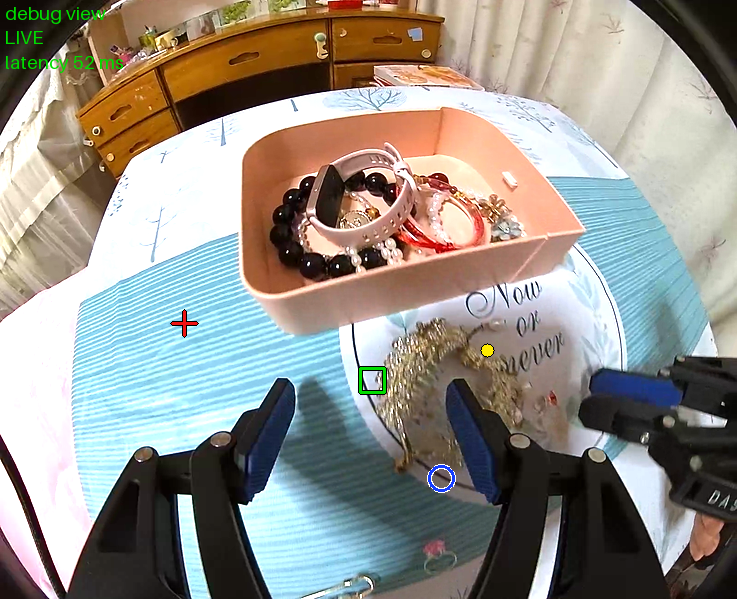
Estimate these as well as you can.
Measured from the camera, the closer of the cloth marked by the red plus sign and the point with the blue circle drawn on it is the point with the blue circle drawn on it.
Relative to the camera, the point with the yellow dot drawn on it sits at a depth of 143 mm.
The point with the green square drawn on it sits 137 mm from the camera.
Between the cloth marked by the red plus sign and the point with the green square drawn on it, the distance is 116 mm.
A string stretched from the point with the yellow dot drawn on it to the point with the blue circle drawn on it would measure 71 mm.
